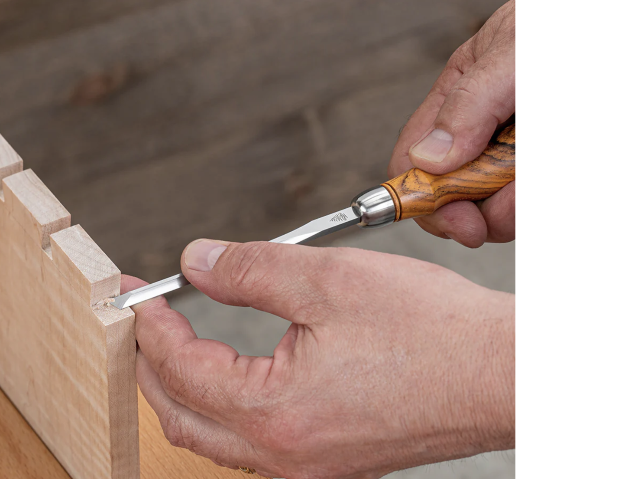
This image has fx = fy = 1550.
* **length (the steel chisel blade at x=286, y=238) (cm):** 11.2
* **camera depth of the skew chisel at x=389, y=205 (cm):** 68.9
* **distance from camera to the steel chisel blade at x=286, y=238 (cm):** 67.7
